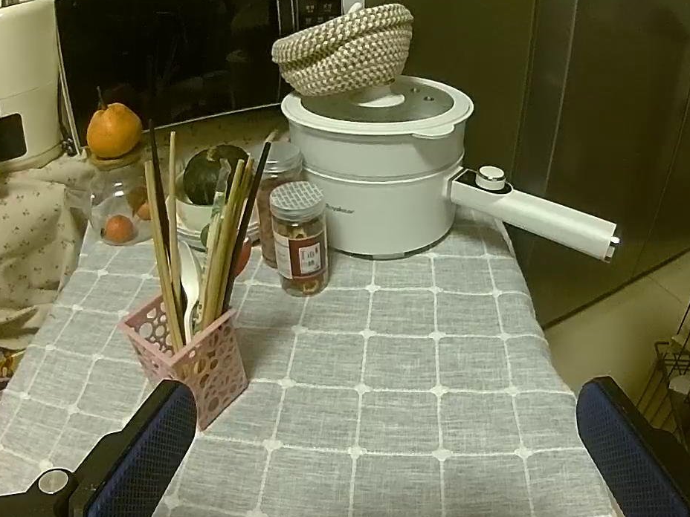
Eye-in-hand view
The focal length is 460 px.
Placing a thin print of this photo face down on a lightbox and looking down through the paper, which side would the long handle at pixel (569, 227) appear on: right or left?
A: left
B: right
A
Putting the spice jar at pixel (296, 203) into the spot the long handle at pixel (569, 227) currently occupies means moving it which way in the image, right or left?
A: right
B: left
A
